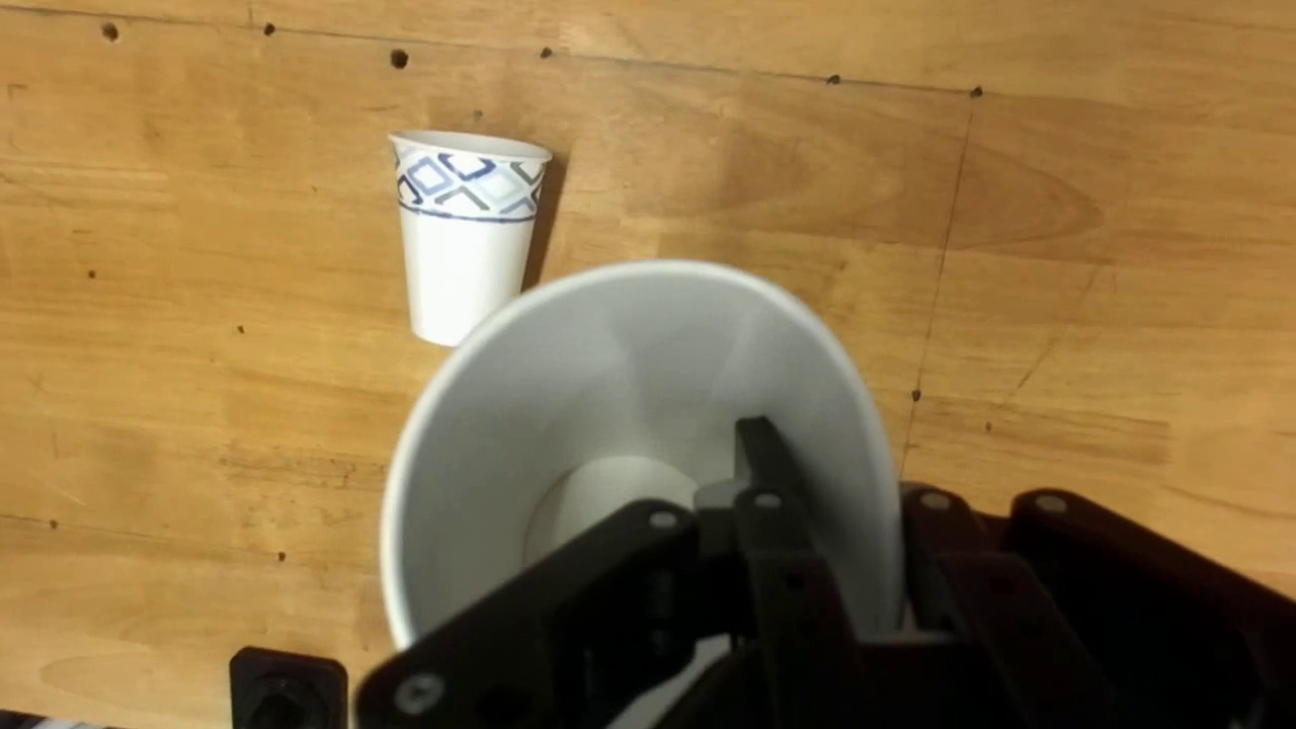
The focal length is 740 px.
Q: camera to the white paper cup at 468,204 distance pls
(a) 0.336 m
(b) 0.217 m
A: (a)
